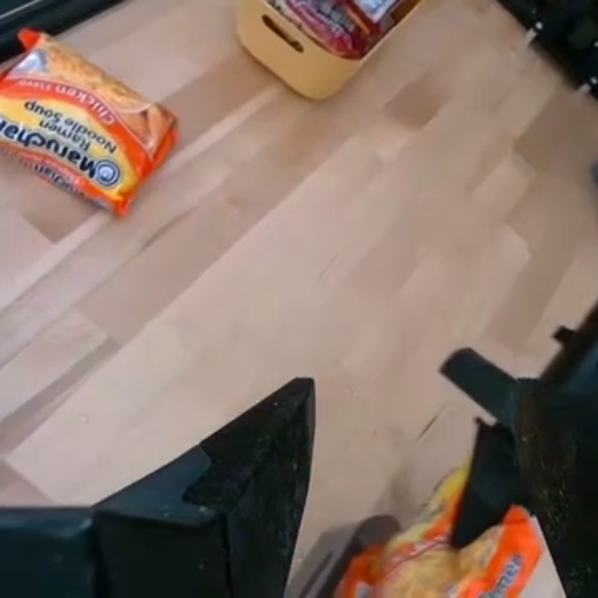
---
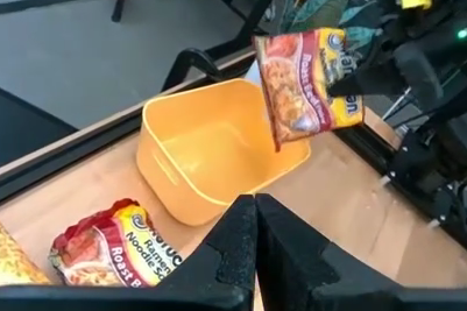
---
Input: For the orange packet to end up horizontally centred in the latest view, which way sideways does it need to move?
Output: Left.
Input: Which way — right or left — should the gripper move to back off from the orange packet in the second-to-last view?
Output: Right.
